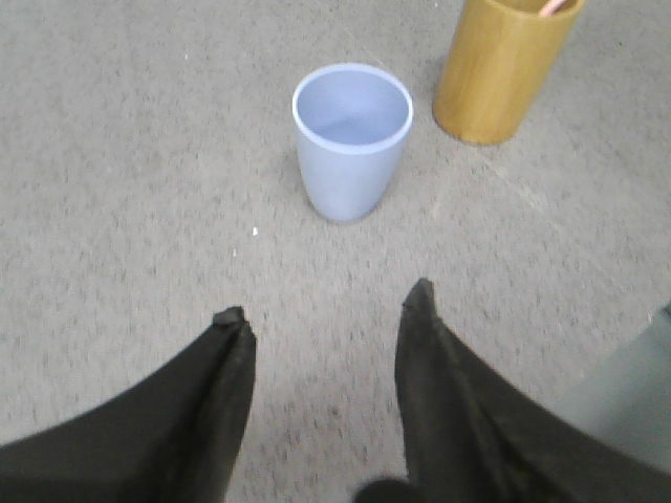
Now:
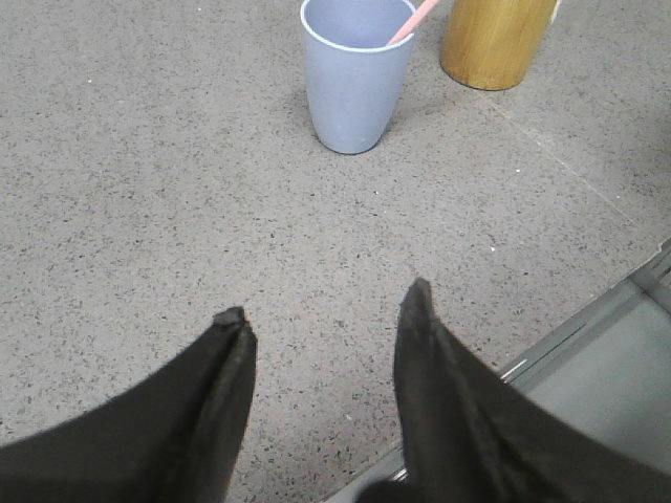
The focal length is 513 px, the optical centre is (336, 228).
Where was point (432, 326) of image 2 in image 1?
on the gripper
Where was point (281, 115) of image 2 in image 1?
[272, 180]
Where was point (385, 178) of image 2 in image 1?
[378, 250]
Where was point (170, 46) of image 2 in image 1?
[157, 102]
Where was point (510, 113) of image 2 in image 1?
[503, 171]
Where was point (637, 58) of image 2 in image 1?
[633, 102]
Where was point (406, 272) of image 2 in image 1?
hidden
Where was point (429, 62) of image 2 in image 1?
[422, 114]
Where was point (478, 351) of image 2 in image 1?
hidden
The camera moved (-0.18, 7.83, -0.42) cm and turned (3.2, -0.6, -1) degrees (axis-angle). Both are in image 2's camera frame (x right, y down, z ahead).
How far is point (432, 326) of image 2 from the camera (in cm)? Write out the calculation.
Match in image 1: it moves with the camera, so can't triangulate
Depth by eye: about 10.2 cm
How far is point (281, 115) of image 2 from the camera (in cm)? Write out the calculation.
Match in image 1: (272, 180)
Lens distortion: small
With the camera's turn undone = (272, 180) rotated by (-3.2, 0.6, 1) degrees = (278, 208)
Disparity in y = 208 - 115 = 93 px
Pixels from centre = 208 - 228 = -20 px
Depth = (focal length * move down - pixels from centre * move ahead) / disparity = (513 * 7.83 - (-20) * (-0.42)) / 93 = (4016.79 - 8.4) / 93 = 4008.39 / 93 = 43.1 cm
